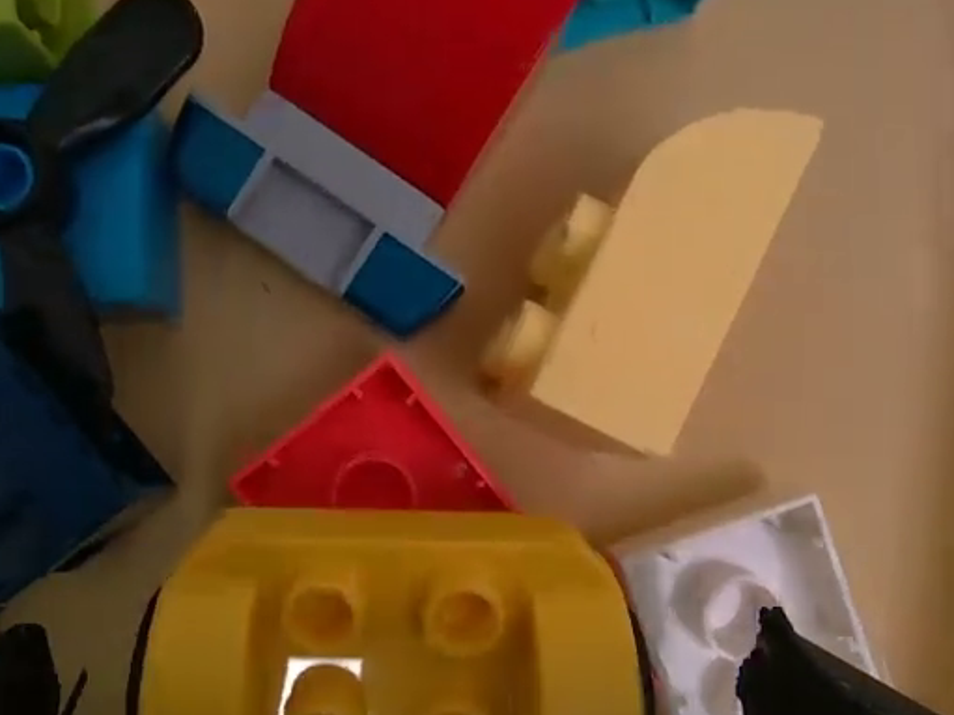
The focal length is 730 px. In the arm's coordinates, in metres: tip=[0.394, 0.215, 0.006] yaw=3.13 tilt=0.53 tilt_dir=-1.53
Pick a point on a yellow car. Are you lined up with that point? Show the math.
Yellow car: pixel (385, 575)
Spot straight below the gripper: (395, 669)
Offset right in the picture ~ 0.000 m
Offset up in the picture ~ 0.013 m
Picture right, in the arm's axes = (cos(yaw), sin(yaw)) = (cos(3.13), sin(3.13)) = (-1.000, 0.012)
Picture up, in the arm's axes = (-sin(yaw), cos(yaw)) = (-0.012, -1.000)
Move = offset right * picture right + offset up * picture up = 0.000 * (-1.000, 0.012) + 0.013 * (-0.012, -1.000) = (0.000, -0.013) m
New position = tip + move = (0.394, 0.215) + (0.000, -0.013) = (0.394, 0.202) m
Distance to move = sqrt(0.000**2 + (-0.013)**2) = 0.013 m
Lined up (within 0.02 m)? 0.013 < 0.02, so yes
